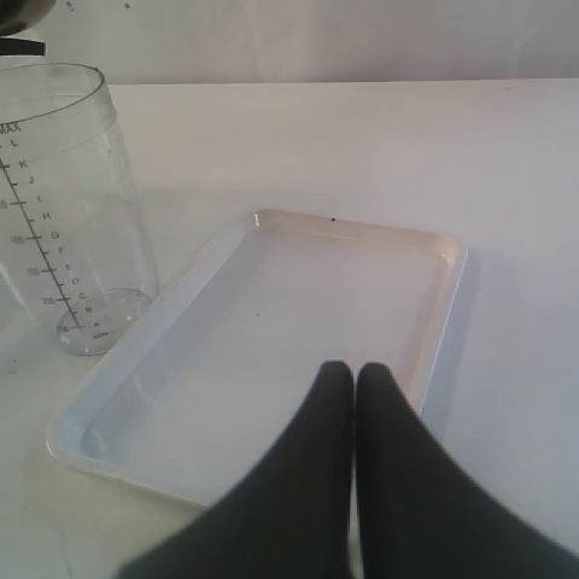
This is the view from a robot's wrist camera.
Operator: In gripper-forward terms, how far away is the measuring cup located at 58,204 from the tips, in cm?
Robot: 17.4 cm
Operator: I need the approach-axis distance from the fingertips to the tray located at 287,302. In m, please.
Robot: 0.234 m
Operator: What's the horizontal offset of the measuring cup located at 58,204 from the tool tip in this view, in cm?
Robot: Left: 13.4 cm
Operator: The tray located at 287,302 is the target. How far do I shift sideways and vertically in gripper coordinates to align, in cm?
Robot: Left: 3.5 cm, then down: 7.5 cm
